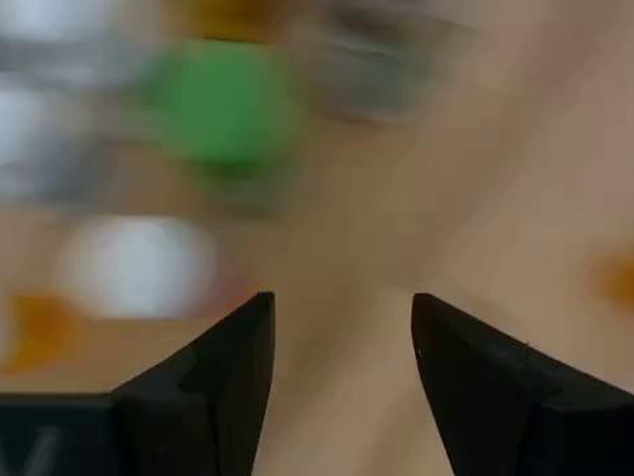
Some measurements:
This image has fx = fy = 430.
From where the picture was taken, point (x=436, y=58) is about 270 mm away.
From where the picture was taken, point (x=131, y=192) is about 248 mm away.
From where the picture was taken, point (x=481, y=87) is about 288 mm away.
